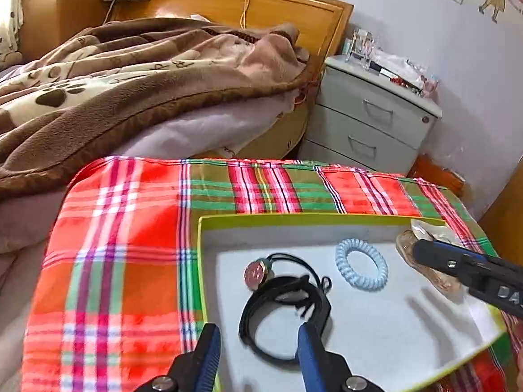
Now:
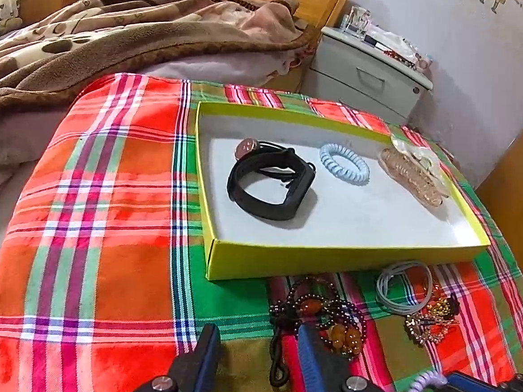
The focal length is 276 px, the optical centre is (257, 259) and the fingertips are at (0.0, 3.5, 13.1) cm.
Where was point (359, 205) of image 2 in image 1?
[377, 324]
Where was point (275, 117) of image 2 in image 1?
[285, 222]
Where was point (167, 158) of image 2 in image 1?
[172, 291]
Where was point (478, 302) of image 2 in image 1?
[488, 390]
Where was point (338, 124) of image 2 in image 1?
[353, 217]
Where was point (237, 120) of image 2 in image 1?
[243, 231]
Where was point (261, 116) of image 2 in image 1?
[270, 223]
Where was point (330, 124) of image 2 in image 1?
[346, 218]
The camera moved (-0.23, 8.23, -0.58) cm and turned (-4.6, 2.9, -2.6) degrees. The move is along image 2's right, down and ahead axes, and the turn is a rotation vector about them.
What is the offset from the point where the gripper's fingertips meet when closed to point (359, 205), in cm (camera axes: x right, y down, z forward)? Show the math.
In image 1: (377, 324)
Lens distortion: too large to triangulate
Depth ≈ 22.0 cm
Right of the camera ≈ 8.6 cm
Down from the camera ≈ -4.6 cm
Offset = (right, down, depth) − fingertips = (8.6, -4.6, 22.0) − (0.0, 3.5, 13.1) = (8.6, -8.1, 8.9) cm
Between the fingers? no
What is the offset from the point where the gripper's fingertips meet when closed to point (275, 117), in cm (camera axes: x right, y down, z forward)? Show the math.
In image 1: (285, 222)
Lens distortion: too large to triangulate
Depth ≈ 22.5 cm
Right of the camera ≈ 1.6 cm
Down from the camera ≈ -12.8 cm
Offset = (right, down, depth) − fingertips = (1.6, -12.8, 22.5) − (0.0, 3.5, 13.1) = (1.6, -16.3, 9.4) cm
Between the fingers? no
